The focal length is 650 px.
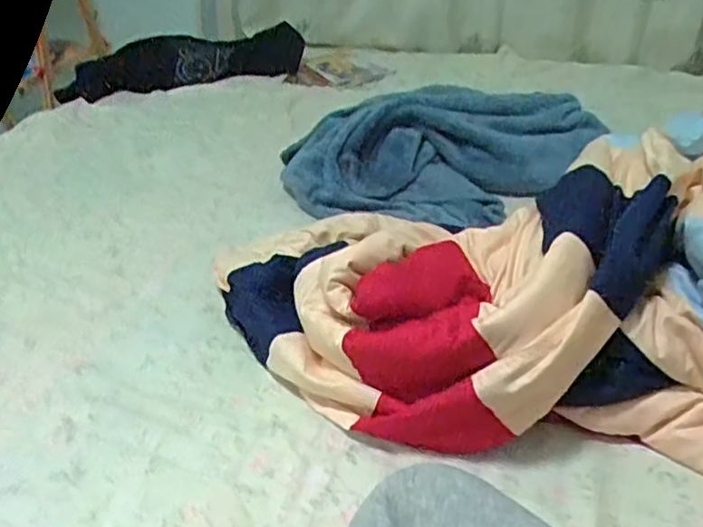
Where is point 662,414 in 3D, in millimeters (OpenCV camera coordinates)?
(305, 148, 635)

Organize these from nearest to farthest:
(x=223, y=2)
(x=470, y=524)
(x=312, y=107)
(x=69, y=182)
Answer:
(x=470, y=524)
(x=69, y=182)
(x=312, y=107)
(x=223, y=2)

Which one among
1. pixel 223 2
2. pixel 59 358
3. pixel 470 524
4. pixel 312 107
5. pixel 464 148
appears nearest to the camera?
pixel 470 524

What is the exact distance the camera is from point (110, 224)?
103.8 centimetres

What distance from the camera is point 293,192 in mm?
1068

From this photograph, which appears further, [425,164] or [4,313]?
[425,164]

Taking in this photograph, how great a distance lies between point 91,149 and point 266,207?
455 millimetres

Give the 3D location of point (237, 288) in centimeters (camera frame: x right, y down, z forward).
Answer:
(-14.6, 3.2, 82.6)

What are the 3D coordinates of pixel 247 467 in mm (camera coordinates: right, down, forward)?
(-103, 203, 640)

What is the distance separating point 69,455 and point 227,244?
39.2 cm

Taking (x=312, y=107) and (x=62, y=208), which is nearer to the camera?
(x=62, y=208)

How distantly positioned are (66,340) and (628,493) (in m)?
0.65

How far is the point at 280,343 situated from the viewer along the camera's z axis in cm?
71.8

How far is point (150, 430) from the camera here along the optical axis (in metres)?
0.68

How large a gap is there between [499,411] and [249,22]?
153.1 cm

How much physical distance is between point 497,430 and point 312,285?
0.25 m

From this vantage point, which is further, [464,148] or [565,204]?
[464,148]

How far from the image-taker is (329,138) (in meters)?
1.06

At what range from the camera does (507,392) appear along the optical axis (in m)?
0.58

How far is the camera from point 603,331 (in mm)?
578

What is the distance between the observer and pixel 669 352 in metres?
0.61

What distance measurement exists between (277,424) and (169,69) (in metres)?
1.13

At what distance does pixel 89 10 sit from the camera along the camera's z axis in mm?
1728
